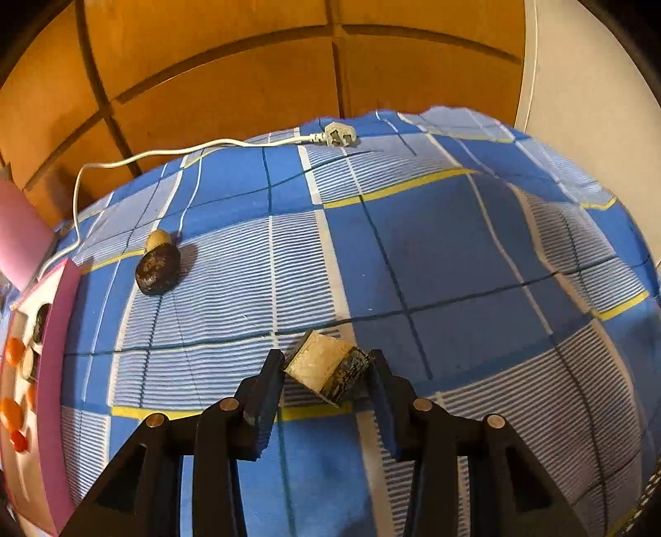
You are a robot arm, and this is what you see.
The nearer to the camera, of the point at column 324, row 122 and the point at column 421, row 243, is the point at column 421, row 243.
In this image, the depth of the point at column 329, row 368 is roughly 108 mm.
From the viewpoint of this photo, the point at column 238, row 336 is 143 mm away.
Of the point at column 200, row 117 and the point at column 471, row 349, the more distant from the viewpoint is the point at column 200, row 117.
